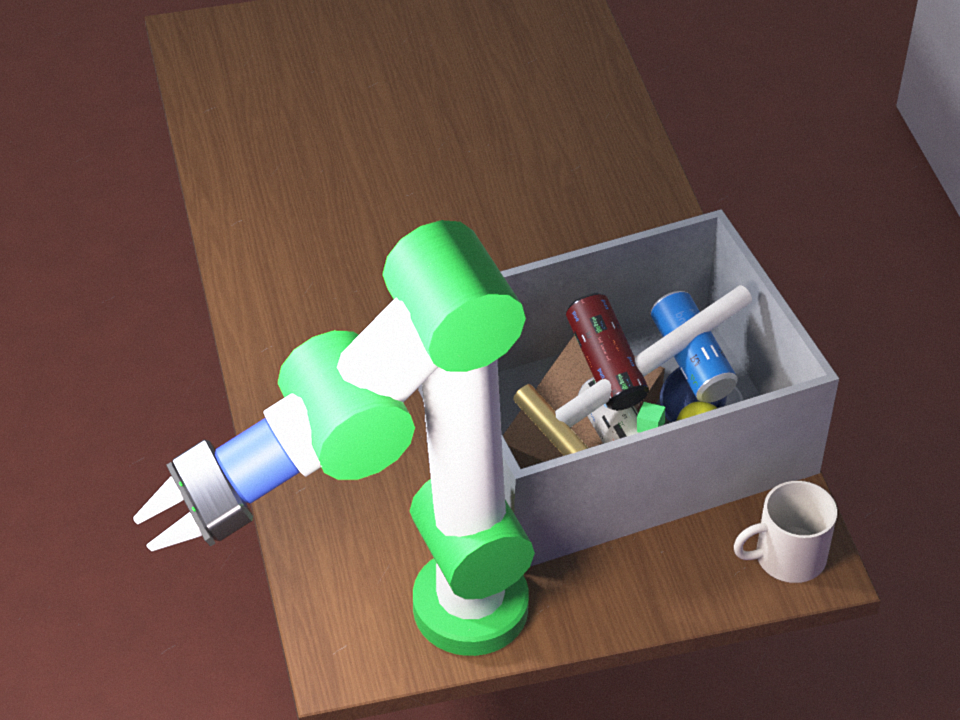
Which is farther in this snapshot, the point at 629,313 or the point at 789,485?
the point at 629,313

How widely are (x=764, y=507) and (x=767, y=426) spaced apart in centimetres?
9.6

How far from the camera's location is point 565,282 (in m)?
2.56

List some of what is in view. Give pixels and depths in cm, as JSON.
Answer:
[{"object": "can", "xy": [607, 350], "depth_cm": 243.0}, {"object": "mug", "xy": [792, 532], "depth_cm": 246.4}]

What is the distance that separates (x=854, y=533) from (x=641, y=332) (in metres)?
0.87

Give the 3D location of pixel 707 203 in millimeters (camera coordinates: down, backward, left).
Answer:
(-289, -3901, -421)

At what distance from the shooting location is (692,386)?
96.78 inches

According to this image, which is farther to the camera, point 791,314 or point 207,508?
point 791,314

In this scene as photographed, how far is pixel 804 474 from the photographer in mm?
2519

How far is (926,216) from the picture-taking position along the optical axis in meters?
3.88

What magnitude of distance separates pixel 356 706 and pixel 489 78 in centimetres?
106.7

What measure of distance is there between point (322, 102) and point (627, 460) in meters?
0.87

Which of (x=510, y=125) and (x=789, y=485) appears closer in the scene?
(x=789, y=485)

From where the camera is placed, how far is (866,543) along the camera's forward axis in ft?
11.07

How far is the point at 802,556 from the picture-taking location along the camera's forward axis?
2.38 m

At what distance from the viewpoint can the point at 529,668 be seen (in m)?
2.34

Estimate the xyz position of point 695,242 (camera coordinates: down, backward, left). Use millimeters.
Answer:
(-145, -2600, -266)

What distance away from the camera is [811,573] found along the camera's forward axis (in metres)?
2.41
